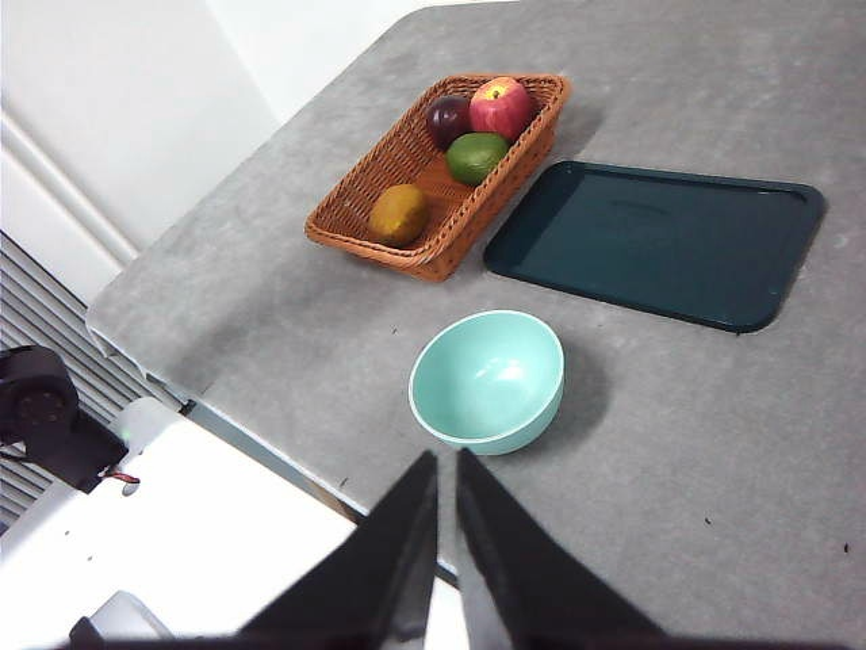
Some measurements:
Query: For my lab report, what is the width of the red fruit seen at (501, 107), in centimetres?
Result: 6.8 cm
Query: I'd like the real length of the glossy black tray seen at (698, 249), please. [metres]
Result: 0.269 m
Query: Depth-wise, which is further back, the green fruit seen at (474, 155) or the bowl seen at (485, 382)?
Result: The green fruit
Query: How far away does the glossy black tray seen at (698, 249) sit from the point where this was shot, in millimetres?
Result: 522 mm
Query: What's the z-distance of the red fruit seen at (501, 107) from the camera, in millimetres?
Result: 648 mm
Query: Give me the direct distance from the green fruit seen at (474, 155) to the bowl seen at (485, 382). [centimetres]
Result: 26.2 cm
